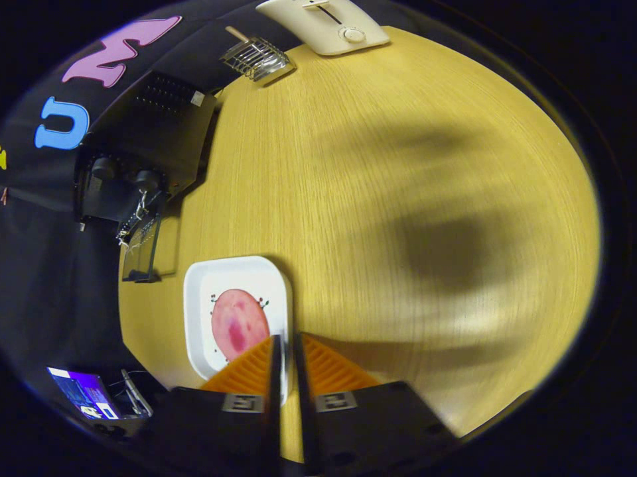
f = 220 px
- Is the separation between the oven at (150, 146) and the camera under 3in?
- no
- 5in — is the plate at (198, 299) closer than that to the camera?
- no
- How much extra depth does the spot at (245, 248) have over the spot at (441, 179)? Roughly is fine.
- The gap is 3in.
- Can you see whether the spot at (306, 91) or the spot at (430, 138) is farther from the camera?
- That would be the spot at (306, 91).
- Identify the one closer to the camera: the spot at (196, 209) or the spot at (442, 267).
- That would be the spot at (442, 267).
- What depth does the camera see the spot at (139, 172) at? Roughly is fine.
- About 8in from the camera.
